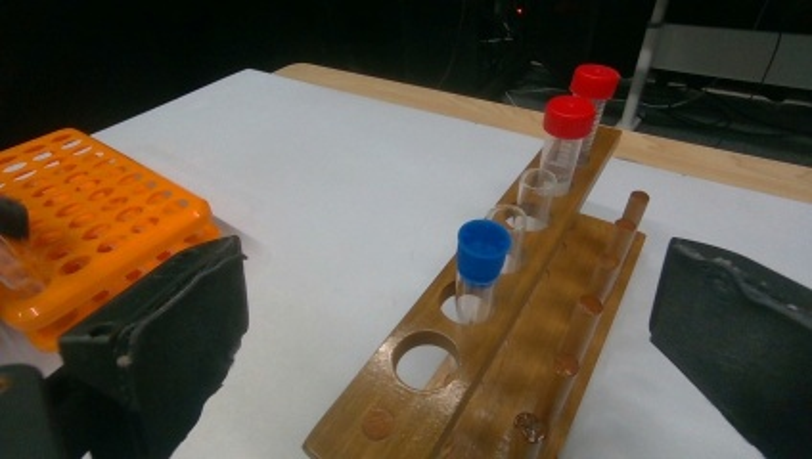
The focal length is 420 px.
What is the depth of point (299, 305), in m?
0.276
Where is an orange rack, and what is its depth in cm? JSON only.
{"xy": [113, 217], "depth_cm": 28.5}
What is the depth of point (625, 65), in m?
1.905
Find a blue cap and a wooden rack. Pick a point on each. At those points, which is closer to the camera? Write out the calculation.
Blue cap: at (483, 236), depth ≈ 13.0 cm
Wooden rack: at (495, 387), depth ≈ 20.7 cm
Comparison: 13.0 < 20.7
Answer: blue cap
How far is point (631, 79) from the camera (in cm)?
193.0
